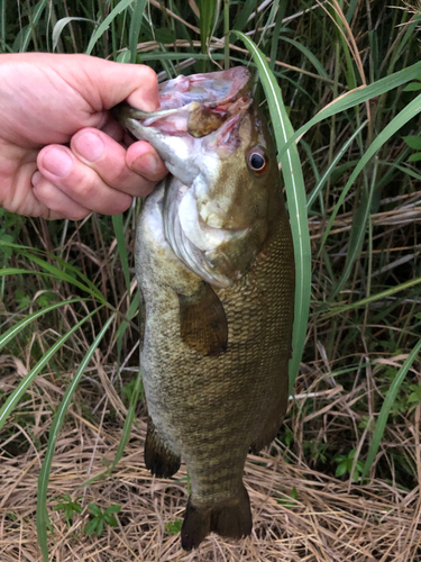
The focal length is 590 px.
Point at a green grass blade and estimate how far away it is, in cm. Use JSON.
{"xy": [292, 200], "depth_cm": 41.9}
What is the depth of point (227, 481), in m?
0.542
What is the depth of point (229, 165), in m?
0.408
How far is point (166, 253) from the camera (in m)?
0.443
